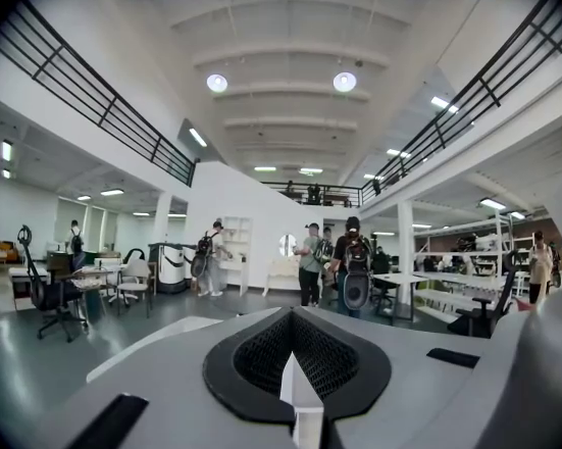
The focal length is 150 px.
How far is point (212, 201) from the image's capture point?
3.960m

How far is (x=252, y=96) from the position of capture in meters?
4.213

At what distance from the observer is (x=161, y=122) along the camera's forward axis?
287.2 cm

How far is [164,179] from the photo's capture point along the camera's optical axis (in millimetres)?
3134

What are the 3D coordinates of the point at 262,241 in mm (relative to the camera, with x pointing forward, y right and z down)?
(3722, -448, 409)

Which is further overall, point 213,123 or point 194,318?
point 213,123

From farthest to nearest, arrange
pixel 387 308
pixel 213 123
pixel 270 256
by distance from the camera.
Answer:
pixel 213 123 → pixel 270 256 → pixel 387 308

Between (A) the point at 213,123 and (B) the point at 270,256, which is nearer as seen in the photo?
(B) the point at 270,256

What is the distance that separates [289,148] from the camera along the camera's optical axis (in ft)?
21.554

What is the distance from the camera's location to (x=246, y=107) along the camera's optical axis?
15.360 ft

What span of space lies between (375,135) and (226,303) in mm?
6037

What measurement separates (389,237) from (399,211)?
3432mm

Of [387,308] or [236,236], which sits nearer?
[387,308]

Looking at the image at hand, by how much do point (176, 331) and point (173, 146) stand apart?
4416mm

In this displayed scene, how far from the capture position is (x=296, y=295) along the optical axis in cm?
339.3

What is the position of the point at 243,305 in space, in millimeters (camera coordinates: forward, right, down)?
(2559, -696, 1469)

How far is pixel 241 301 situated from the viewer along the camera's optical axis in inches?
107.87

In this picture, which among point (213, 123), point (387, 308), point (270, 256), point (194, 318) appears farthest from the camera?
point (213, 123)

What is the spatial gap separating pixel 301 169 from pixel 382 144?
3.956 metres

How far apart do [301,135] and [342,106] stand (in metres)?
1.959

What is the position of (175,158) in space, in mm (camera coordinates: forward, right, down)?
(3603, -2850, -1806)

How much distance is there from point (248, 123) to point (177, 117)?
2648 mm

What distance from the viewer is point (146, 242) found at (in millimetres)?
5748
